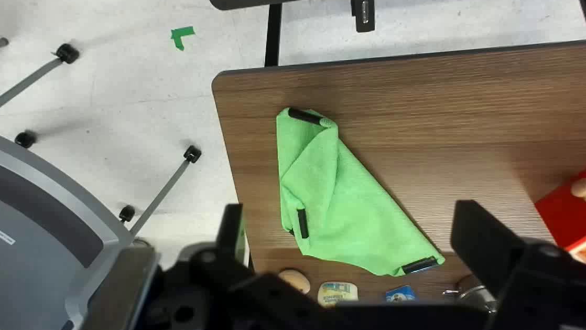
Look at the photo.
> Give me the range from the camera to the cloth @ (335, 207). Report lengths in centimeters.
roughly 54.5cm
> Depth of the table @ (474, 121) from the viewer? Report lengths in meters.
roughly 0.461m
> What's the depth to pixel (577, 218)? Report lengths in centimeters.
roughly 46.1cm
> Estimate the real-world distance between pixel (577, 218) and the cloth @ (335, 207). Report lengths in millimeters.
roughly 289mm
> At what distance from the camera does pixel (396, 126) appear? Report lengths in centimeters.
roughly 47.9cm
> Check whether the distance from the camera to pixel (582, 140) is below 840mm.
yes
